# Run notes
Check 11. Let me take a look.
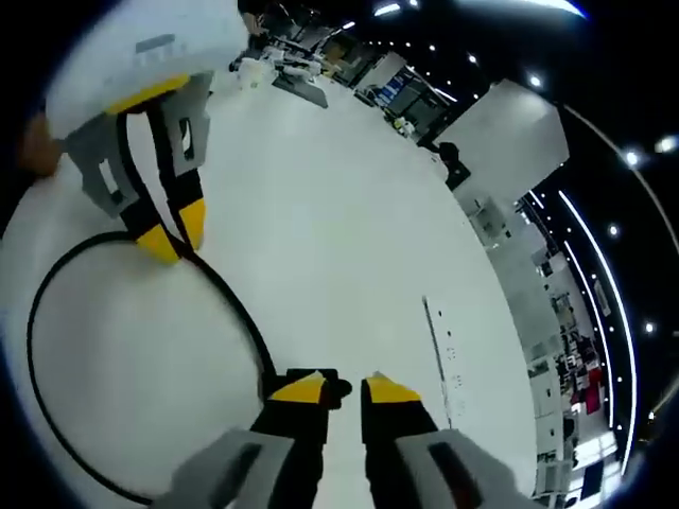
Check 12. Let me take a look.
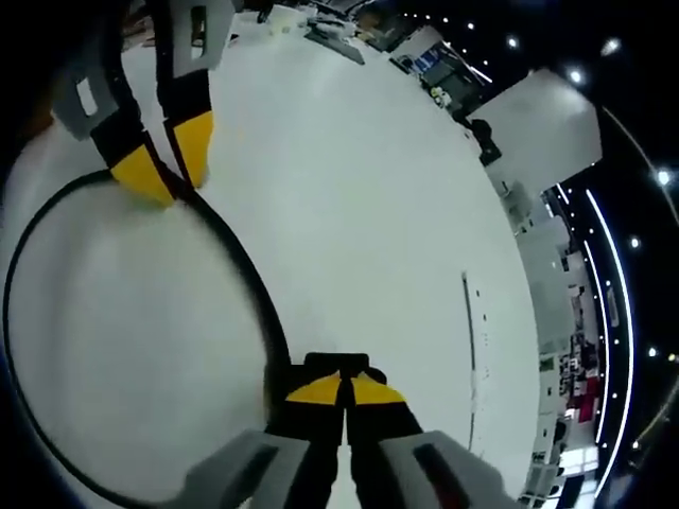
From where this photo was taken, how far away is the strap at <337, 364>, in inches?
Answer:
4.9in
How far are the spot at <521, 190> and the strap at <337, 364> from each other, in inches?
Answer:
106.6in
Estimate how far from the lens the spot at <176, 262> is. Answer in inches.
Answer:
3.6in
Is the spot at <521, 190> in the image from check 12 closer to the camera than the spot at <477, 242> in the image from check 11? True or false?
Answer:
false
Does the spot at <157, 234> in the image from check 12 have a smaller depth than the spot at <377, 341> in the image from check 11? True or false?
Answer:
true
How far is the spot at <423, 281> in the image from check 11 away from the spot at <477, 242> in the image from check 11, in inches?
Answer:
24.3in
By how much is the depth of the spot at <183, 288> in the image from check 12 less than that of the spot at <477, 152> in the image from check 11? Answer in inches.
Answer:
82.9in
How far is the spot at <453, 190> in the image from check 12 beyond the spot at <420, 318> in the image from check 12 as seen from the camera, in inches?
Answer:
6.9in
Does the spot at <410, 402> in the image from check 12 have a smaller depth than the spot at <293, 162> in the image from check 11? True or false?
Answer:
true
